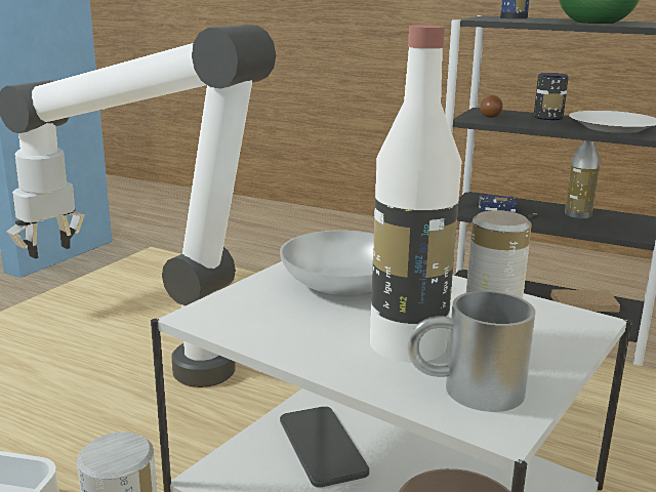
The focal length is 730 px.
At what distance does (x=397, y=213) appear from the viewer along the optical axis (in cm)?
64.3

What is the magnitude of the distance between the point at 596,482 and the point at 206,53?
0.68m

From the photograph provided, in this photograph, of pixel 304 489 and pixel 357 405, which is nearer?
pixel 357 405

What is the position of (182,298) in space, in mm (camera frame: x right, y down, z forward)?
(-201, 73, 1010)

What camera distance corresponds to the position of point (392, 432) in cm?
93.5

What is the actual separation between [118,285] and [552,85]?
1.15 m

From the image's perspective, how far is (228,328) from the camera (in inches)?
29.42

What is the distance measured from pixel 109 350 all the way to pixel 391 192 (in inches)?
26.73

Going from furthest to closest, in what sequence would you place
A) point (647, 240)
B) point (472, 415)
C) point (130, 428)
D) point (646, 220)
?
1. point (646, 220)
2. point (647, 240)
3. point (130, 428)
4. point (472, 415)

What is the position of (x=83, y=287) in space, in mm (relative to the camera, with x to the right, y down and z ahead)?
(-459, 78, 1373)

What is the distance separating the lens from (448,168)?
24.79 inches

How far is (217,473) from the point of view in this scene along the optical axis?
853 millimetres

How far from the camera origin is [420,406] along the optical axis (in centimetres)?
61.8

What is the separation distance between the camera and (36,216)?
113.9 cm

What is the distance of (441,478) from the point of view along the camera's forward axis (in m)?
0.80

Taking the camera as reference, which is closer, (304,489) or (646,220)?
(304,489)

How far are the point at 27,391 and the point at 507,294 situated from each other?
0.72 m
